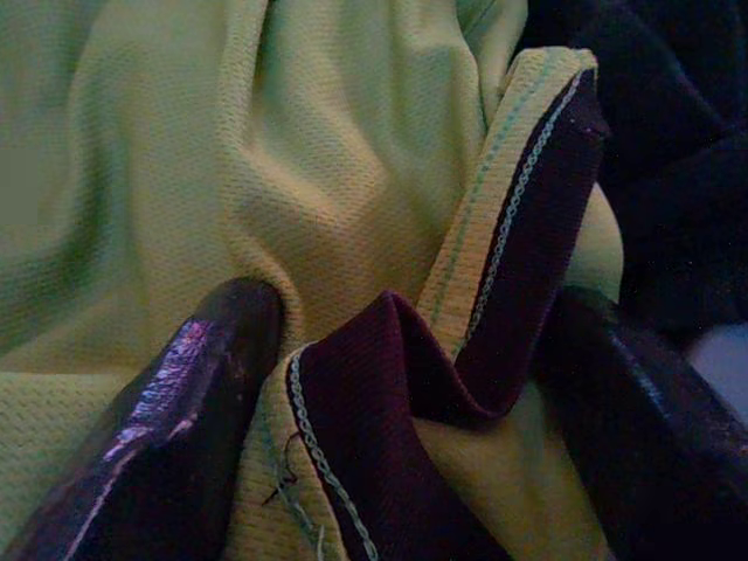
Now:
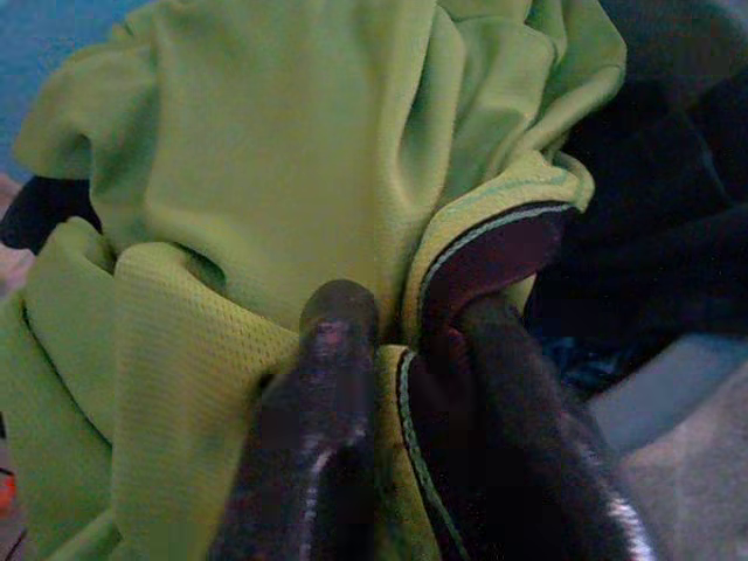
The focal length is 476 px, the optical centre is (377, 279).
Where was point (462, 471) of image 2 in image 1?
on the gripper
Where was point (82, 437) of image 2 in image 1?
out of view
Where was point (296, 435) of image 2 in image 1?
on the gripper
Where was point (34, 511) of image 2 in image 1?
out of view
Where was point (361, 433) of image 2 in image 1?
on the gripper
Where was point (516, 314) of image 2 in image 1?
on the gripper
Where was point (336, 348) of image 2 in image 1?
on the gripper
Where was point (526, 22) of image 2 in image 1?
out of view
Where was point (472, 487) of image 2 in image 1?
on the gripper
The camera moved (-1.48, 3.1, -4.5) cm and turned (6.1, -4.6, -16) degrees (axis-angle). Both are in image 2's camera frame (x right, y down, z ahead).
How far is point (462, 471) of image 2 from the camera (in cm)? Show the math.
Match in image 1: it moves with the camera, so can't triangulate
Estimated depth: about 6.9 cm
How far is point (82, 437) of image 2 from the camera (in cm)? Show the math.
Match in image 1: out of view, so can't triangulate
Estimated depth: about 12.3 cm
